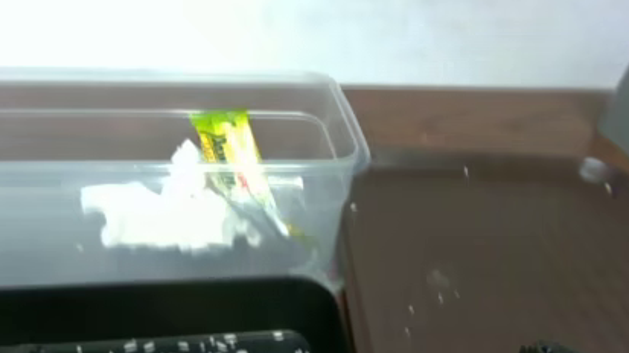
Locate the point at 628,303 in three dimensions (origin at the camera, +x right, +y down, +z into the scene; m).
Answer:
(0.223, 0.091, 0.362)

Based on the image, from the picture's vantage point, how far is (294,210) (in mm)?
297

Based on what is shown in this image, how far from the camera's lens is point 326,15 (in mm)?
587

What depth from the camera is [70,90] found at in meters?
0.360

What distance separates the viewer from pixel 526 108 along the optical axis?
633 mm

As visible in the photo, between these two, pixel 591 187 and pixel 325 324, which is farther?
pixel 591 187

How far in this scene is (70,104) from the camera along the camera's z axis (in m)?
0.364

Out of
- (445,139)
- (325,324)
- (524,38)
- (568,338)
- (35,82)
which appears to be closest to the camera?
(325,324)

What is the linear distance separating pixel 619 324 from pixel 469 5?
0.407m

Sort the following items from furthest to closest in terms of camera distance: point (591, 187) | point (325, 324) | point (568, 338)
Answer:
1. point (591, 187)
2. point (568, 338)
3. point (325, 324)

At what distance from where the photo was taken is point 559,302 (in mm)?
355

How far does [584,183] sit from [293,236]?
13.09 inches

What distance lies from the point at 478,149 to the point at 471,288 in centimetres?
21.4

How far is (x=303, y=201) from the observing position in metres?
0.293

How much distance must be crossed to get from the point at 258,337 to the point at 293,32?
39.7 centimetres

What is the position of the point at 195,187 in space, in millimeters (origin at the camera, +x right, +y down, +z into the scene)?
(-66, 6, 272)

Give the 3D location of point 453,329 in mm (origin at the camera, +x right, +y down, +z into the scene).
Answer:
(89, 99, 323)

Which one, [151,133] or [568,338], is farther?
[151,133]

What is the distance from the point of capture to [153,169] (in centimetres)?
25.8

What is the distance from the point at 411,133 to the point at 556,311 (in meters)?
0.251

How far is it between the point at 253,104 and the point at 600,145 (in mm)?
410

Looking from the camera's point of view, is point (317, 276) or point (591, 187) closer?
point (317, 276)

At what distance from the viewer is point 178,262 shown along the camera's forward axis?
307 mm
